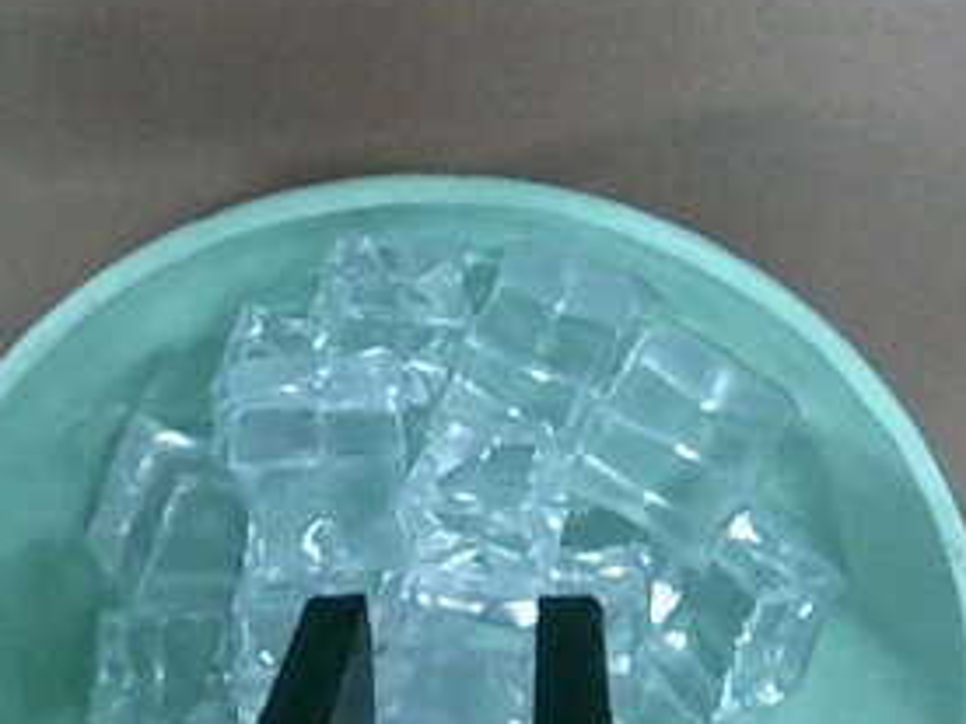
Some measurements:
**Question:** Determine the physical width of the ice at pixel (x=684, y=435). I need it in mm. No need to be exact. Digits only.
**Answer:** 24

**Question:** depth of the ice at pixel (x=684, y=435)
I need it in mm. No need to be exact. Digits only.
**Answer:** 190

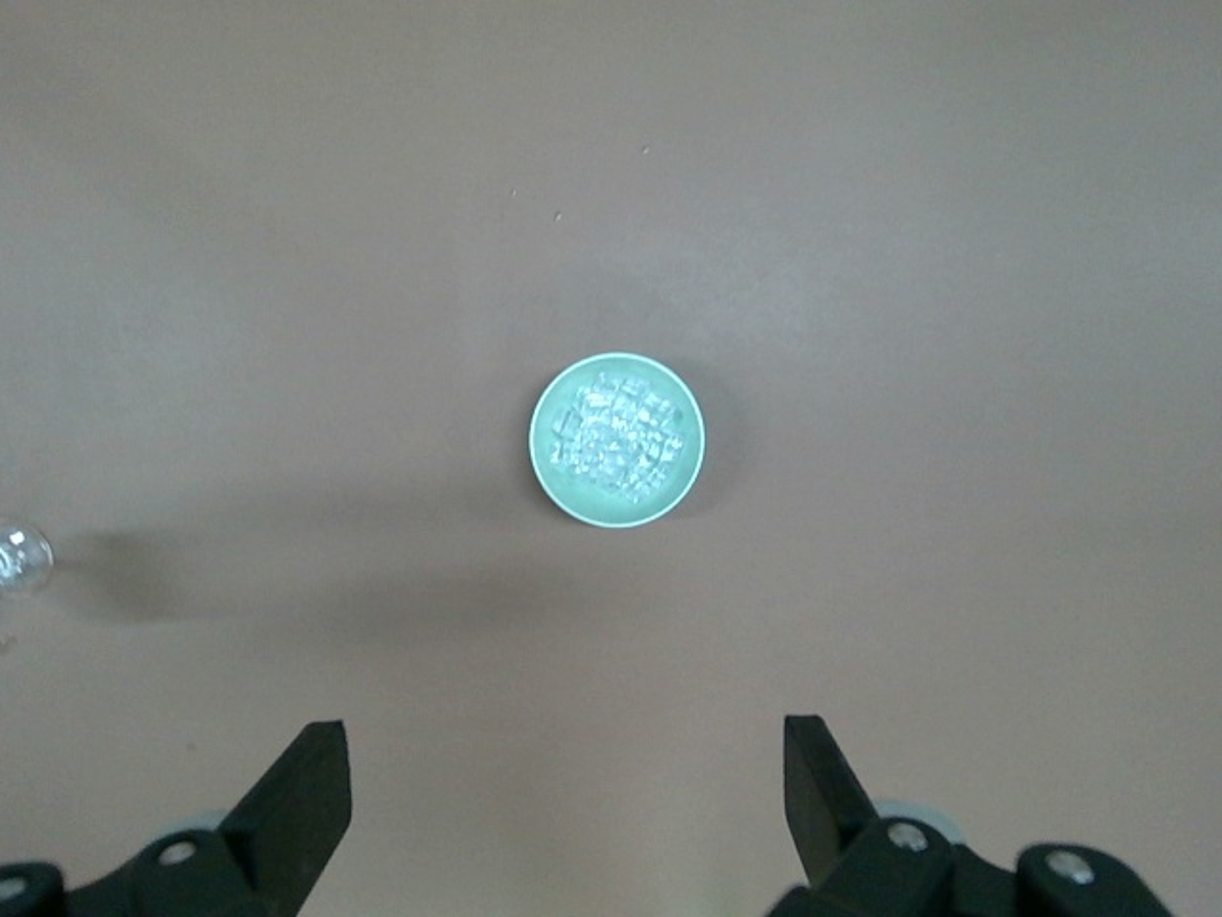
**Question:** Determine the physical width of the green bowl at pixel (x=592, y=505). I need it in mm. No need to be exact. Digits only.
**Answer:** 136

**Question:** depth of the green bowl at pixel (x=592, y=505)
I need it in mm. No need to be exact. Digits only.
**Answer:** 599

